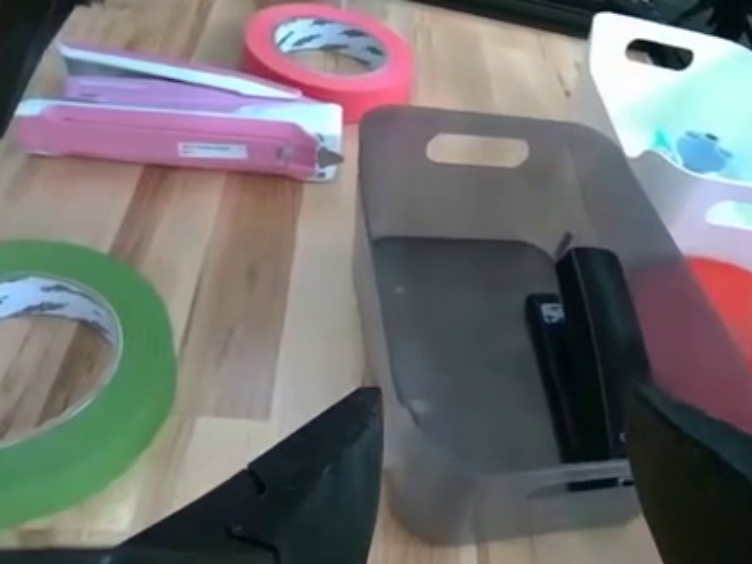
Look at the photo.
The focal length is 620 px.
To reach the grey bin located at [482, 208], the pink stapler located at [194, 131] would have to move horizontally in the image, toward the right.
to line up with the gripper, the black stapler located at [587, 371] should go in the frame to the left.
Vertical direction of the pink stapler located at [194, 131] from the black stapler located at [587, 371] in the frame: up
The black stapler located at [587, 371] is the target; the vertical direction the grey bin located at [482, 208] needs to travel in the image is down.
